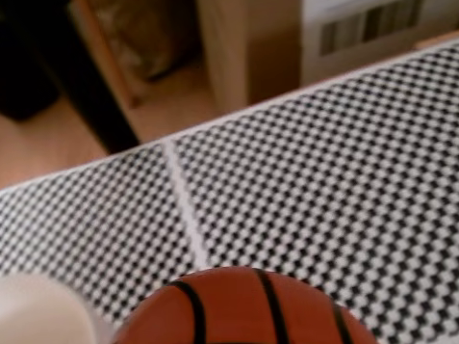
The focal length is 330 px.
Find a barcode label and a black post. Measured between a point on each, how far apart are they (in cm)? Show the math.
Barcode label: pixel (367, 26), depth ≈ 42.0 cm
Black post: pixel (35, 10), depth ≈ 19.9 cm
Difference in the image plane ≈ 33.8 cm
Depth difference = 42.0 - 19.9 = 22.1 cm
Total distance = √(difference in the image plane² + depth difference²) = √(33.8² + 22.1²) = 40.4 cm
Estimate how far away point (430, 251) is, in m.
0.220
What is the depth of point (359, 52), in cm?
45.6
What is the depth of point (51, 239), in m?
0.261
